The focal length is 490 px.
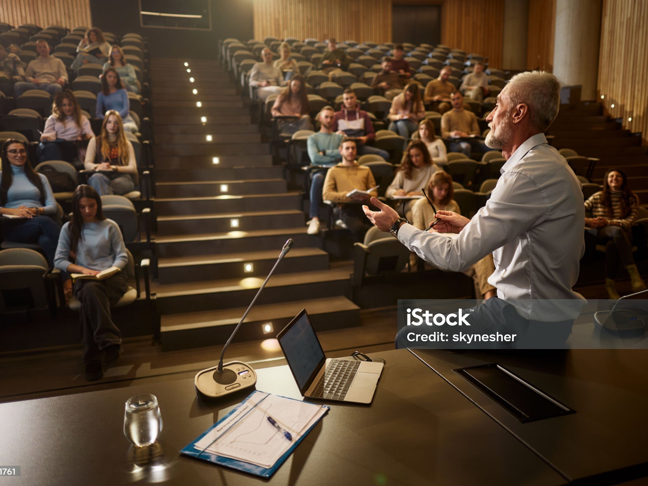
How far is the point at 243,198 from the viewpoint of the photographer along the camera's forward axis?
4.29 metres

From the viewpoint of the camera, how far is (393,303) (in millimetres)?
3575

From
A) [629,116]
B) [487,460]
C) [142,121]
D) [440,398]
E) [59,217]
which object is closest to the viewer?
[487,460]

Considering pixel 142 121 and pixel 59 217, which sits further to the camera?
pixel 142 121

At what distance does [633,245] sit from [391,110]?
9.17ft

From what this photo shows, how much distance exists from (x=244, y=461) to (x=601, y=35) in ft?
27.2

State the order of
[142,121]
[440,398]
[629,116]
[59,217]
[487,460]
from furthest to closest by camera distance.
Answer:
[629,116], [142,121], [59,217], [440,398], [487,460]

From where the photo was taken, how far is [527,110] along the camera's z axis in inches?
47.9

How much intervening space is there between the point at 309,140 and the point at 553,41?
7385 mm

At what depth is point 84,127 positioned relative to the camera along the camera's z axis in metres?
4.34

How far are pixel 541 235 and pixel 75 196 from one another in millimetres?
2667

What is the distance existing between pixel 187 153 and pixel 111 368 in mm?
2882

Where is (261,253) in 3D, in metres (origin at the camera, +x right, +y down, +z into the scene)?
(-0.48, 0.08, 3.75)

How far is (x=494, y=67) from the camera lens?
37.0ft

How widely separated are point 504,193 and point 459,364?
455 mm

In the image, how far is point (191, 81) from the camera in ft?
23.9

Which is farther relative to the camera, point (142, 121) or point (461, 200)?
point (142, 121)

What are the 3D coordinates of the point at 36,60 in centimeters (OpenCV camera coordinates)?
(-348, -221, 589)

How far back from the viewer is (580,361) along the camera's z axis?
126 centimetres

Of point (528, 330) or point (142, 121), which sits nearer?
point (528, 330)

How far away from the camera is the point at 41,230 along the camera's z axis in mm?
3305

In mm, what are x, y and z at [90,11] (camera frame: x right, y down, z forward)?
(-4532, -4488, 9447)

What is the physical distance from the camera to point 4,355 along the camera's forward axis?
9.32 ft
